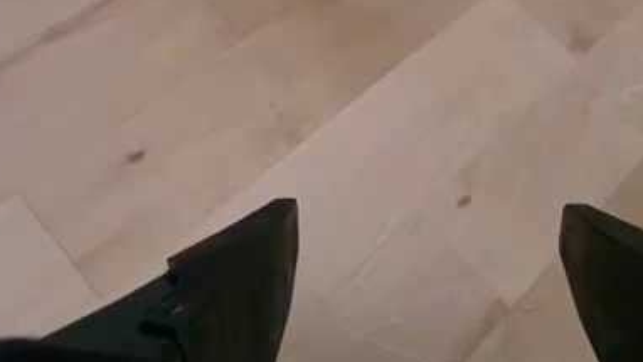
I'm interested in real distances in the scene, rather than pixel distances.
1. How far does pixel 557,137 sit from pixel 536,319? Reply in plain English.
Best guess: 7.2 centimeters.
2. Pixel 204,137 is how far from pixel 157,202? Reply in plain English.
Looks like 2.9 centimeters.
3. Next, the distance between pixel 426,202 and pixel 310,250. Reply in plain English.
Estimated: 4.6 centimeters.
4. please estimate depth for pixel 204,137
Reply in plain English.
Around 20.6 centimeters.
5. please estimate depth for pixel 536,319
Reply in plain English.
Around 19.1 centimeters.
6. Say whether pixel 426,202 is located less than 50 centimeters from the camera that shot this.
Yes.
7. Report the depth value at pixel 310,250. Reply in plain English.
Around 19.6 centimeters.
